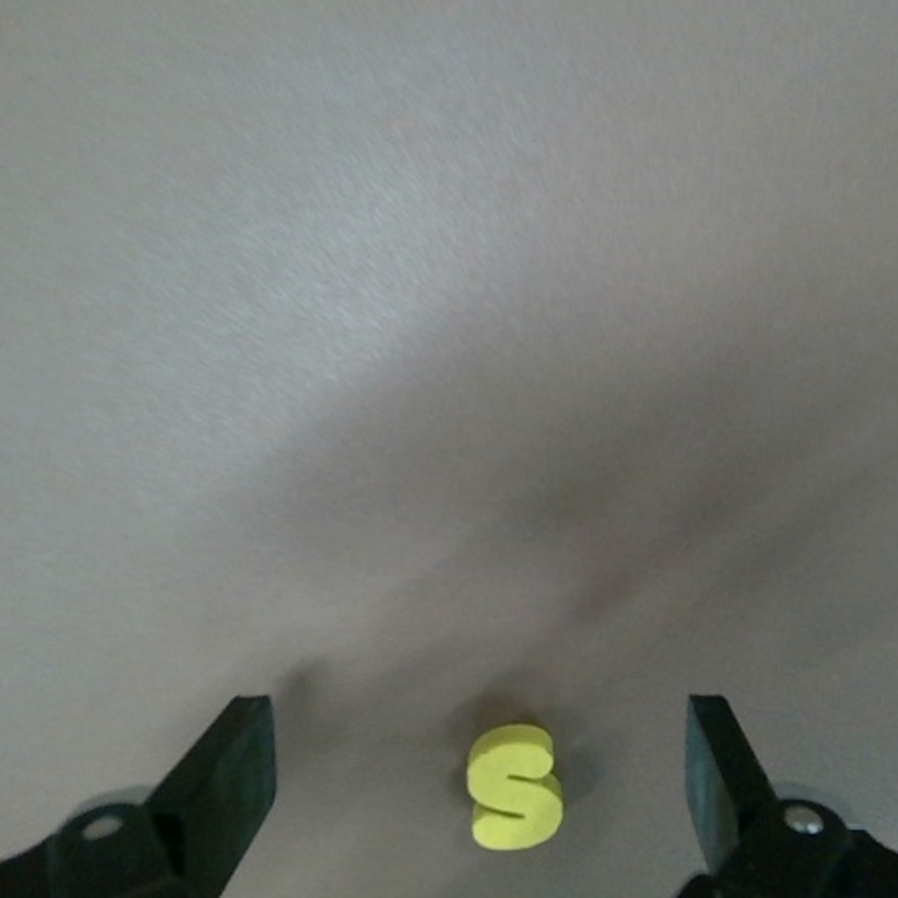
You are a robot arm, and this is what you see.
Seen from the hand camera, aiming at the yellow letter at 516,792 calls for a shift down.
